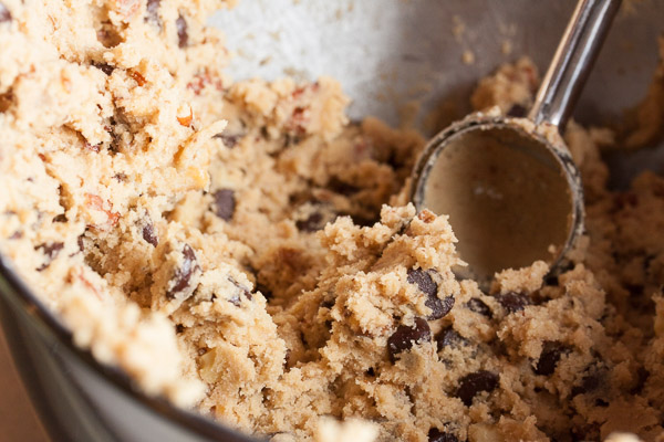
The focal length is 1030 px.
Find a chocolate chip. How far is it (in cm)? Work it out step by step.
Location: (183, 273)
Opposite edges: (172, 298), (193, 250)
Span in the image = √((193 - 172)² + (298 - 250)²) = 52 px
Actual span ≈ 1.1 cm
Depth = focal length · actual span / span in the image = 1030 · 1.1 / 52 = 21.8 cm
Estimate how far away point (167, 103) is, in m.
0.231
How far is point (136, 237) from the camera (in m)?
0.227
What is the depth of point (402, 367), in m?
0.230
